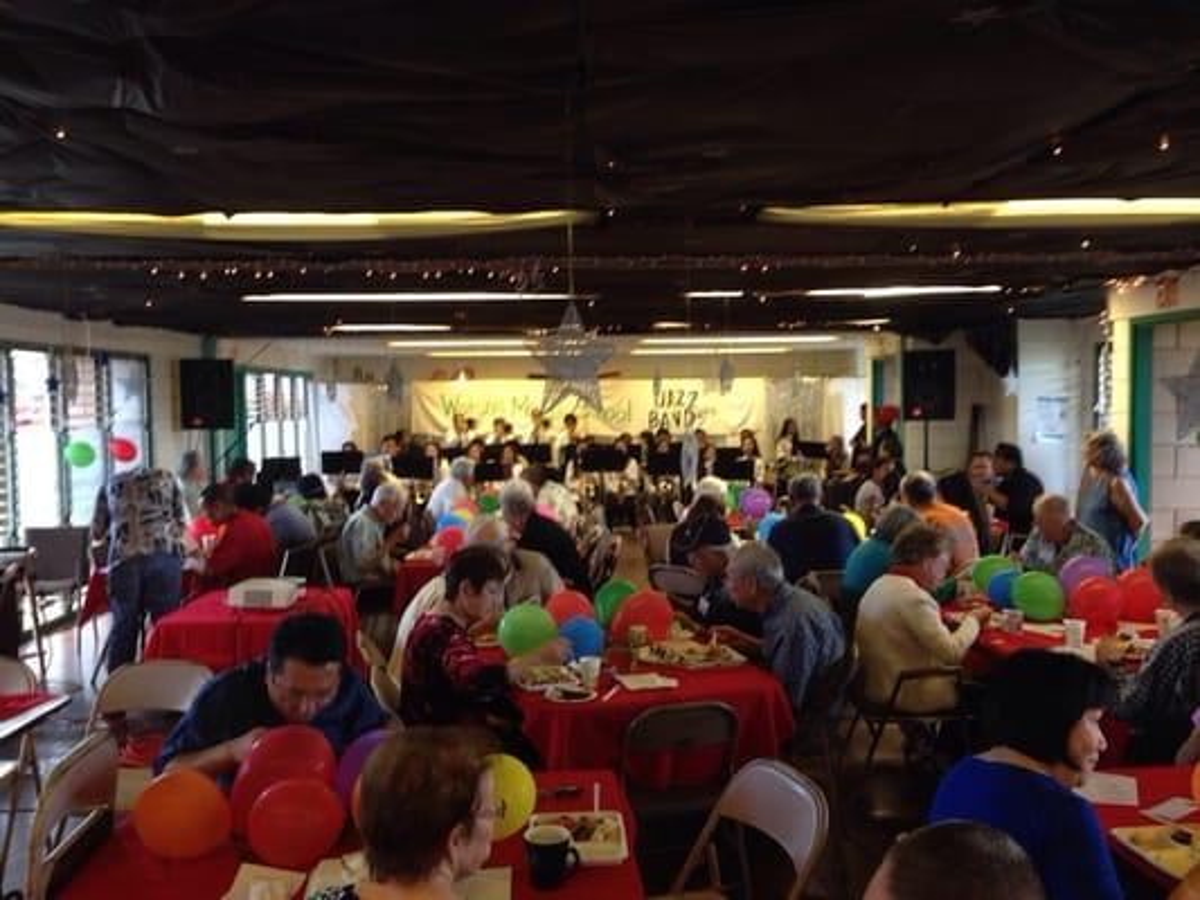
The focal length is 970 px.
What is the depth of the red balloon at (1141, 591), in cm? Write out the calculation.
Opposite edges: (1141, 565), (1140, 623)
True size: about 26.6 cm
Apparent size = sqrt((1141 - 1140)^2 + (623 - 565)^2) = 58 px
Depth = focal length * true size / apparent size = 970 * 26.6 / 58 = 444.9 cm
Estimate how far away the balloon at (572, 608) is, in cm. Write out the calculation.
Opposite edges: (545, 609), (590, 599)
True size: about 20.3 cm
Apparent size = sqrt((590 - 545)^2 + (609 - 599)^2) = 46 px
Depth = focal length * true size / apparent size = 970 * 20.3 / 46 = 428.1 cm
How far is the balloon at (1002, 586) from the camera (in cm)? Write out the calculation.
Opposite edges: (1003, 569), (1003, 609)
True size: about 20.0 cm
Apparent size = 609 - 569 = 40 px
Depth = focal length * true size / apparent size = 970 * 20.0 / 40 = 485.0 cm
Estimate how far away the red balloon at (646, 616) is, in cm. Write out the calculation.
Opposite edges: (612, 618), (674, 618)
True size: about 27.2 cm
Apparent size = 674 - 612 = 62 px
Depth = focal length * true size / apparent size = 970 * 27.2 / 62 = 425.5 cm
